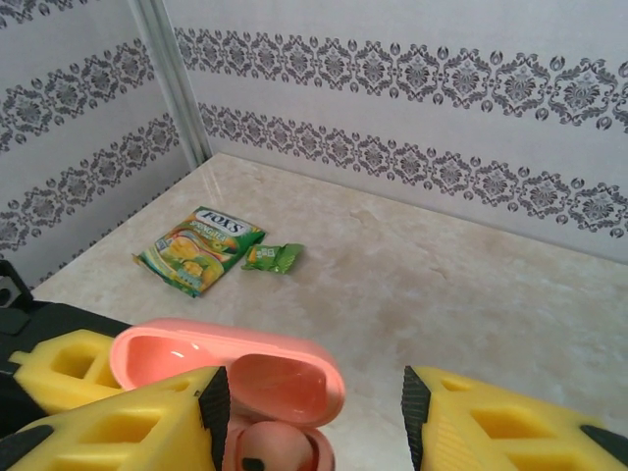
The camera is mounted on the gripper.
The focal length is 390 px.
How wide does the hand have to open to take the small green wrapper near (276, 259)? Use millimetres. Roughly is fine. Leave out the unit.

36

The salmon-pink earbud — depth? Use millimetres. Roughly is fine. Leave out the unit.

96

